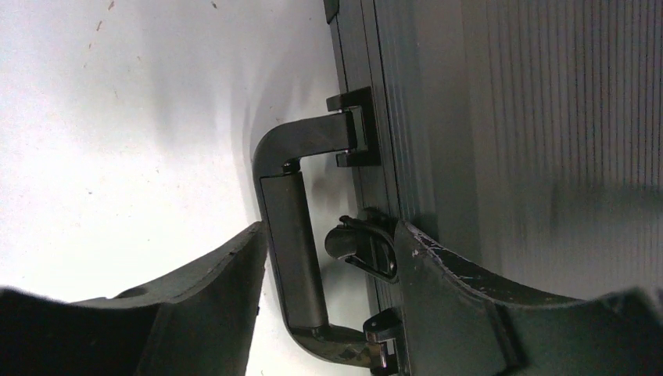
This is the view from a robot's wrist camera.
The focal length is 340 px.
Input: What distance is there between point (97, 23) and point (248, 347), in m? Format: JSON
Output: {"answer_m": 0.161}
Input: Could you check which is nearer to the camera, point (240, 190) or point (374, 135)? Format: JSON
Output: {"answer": "point (374, 135)"}
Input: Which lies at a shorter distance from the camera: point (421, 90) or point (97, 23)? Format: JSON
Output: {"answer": "point (421, 90)"}
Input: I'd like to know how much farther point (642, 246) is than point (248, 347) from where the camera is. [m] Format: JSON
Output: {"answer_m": 0.045}
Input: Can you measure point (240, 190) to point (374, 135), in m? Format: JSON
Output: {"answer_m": 0.083}
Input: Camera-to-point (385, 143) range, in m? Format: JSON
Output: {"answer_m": 0.151}
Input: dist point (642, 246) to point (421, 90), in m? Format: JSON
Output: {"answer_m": 0.145}
